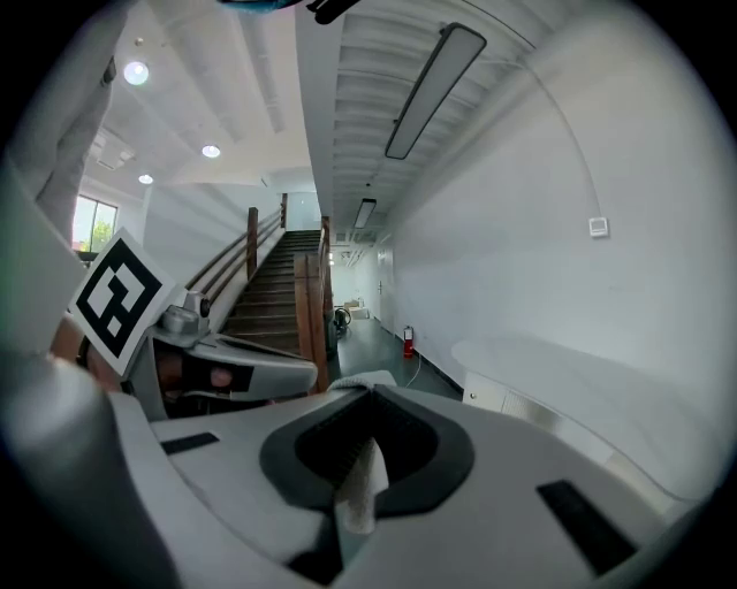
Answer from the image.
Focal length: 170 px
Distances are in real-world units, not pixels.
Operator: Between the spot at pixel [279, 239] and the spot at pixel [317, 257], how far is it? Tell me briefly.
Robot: About 364 centimeters.
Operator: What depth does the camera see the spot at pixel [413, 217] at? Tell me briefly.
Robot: Approximately 226 centimeters.
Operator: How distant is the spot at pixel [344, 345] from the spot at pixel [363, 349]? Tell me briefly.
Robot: Roughly 41 centimeters in a straight line.
